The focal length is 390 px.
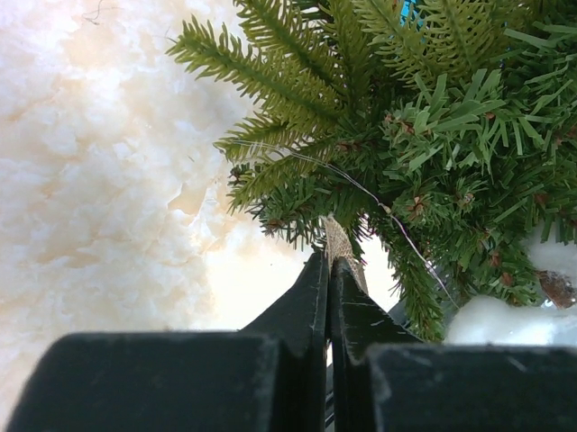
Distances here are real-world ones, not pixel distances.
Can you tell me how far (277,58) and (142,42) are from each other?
1.063 feet

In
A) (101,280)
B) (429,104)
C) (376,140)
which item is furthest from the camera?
(101,280)

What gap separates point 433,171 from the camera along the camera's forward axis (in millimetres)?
128

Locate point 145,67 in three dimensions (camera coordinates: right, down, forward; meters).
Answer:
(-0.146, -0.153, 0.416)

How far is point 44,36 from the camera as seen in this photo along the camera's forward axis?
394 millimetres

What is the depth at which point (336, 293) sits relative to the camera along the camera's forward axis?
0.102m

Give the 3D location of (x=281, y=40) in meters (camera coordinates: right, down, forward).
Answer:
(-0.002, -0.069, 0.154)

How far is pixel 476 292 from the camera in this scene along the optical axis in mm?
168

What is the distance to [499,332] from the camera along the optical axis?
148 millimetres

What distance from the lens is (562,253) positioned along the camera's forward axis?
0.124m

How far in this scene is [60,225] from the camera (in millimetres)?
387

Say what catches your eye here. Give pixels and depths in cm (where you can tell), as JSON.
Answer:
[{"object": "branches", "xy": [444, 134], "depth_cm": 11.2}, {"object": "burlap strip", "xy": [342, 246]}]

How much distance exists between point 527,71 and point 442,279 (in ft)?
0.314

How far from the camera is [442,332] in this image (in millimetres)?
174

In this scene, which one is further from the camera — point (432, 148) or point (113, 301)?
point (113, 301)

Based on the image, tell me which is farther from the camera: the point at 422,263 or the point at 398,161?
the point at 422,263

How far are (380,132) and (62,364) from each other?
0.468ft

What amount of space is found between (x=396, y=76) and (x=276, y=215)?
7.4cm
